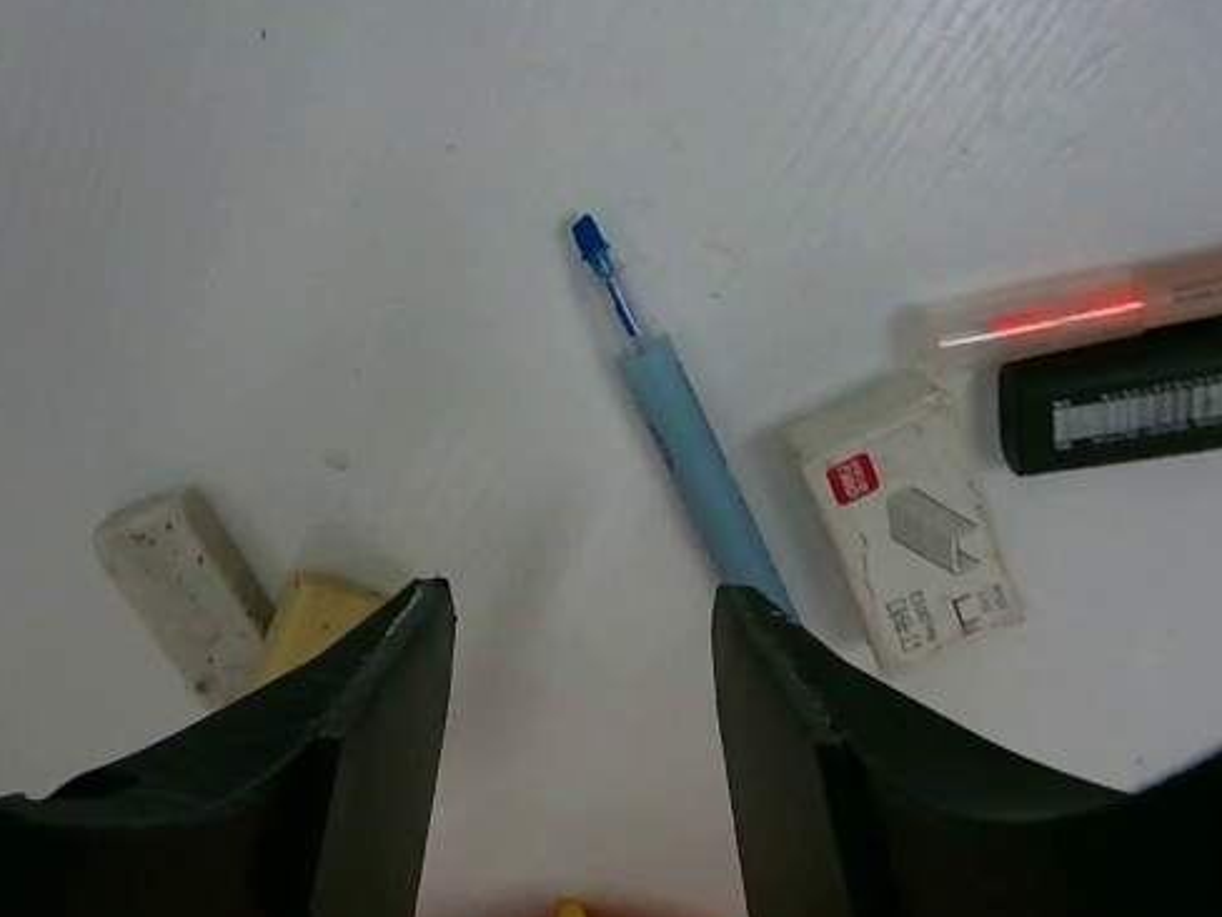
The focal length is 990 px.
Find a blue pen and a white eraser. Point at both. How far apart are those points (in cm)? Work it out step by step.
Blue pen: at (649, 367), depth ≈ 18.3 cm
White eraser: at (882, 457), depth ≈ 18.0 cm
Difference across the image ≈ 4.6 cm
Depth difference = 18.3 − 18.0 = 0.3 cm
Distance = √(difference across the image² + depth difference²) = √(4.6² + 0.3²) = 4.6 cm
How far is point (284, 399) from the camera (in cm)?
18.9
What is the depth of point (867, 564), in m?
0.19
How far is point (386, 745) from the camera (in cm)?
10.8
